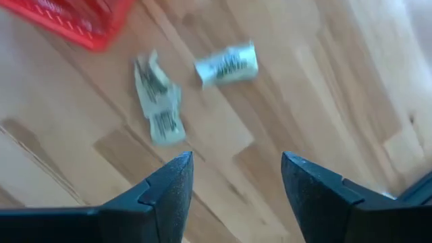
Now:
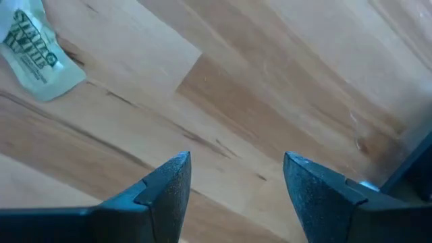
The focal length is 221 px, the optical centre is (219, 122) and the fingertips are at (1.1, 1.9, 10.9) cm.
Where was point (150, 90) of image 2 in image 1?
[217, 154]
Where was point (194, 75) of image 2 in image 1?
[245, 152]
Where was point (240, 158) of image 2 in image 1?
[254, 207]
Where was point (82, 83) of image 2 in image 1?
[181, 140]
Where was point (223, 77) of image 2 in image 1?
[261, 157]
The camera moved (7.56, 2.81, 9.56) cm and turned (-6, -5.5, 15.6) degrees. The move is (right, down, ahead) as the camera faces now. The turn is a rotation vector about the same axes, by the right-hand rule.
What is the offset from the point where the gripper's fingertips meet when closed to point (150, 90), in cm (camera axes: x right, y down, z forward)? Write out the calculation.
Same point in image 1: (217, 154)
Lens distortion: small
Corrected for the turn = (217, 154) rotated by (6, 5.5, -15.6) degrees = (243, 128)
Parallax in x = 243 − 150 = 93 px
Pixels from centre = 243 − 219 = 24 px
Depth = (focal length × move right − pixels from centre × move ahead) ÷ parallax = (221 × 7.56 − 24 × 9.56) ÷ 93 = (1670.76 − 229.44) ÷ 93 = 1441.32 ÷ 93 = 15.5 cm
Right of the camera = (x − centre x) × depth ÷ focal length = (150 − 219) × 15.5 ÷ 221 = -4.8 cm
Down from the camera = (y − centre y) × depth ÷ focal length = (90 − 122) × 15.5 ÷ 221 = -2.2 cm
Offset = (right, down, depth) − fingertips = (-4.8, -2.2, 15.5) − (1.1, 1.9, 10.9) = (-5.9, -4.1, 4.6) cm
Between the fingers? no
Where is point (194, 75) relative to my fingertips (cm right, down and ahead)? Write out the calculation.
Same point in image 1: (245, 152)
Lens distortion: small
Corrected for the turn = (245, 152) rotated by (6, 5.5, -15.6) degrees = (270, 118)
Parallax in x = 270 − 194 = 76 px
Pixels from centre = 270 − 219 = 51 px
Depth = (focal length × move right − pixels from centre × move ahead) ÷ parallax = (221 × 7.56 − 51 × 9.56) ÷ 76 = (1670.76 − 487.56) ÷ 76 = 1183.2 ÷ 76 = 15.6 cm
Right of the camera = (x − centre x) × depth ÷ focal length = (194 − 219) × 15.6 ÷ 221 = -1.8 cm
Down from the camera = (y − centre y) × depth ÷ focal length = (75 − 122) × 15.6 ÷ 221 = -3.3 cm
Offset = (right, down, depth) − fingertips = (-1.8, -3.3, 15.6) − (1.1, 1.9, 10.9) = (-2.9, -5.2, 4.7) cm
Between the fingers? no
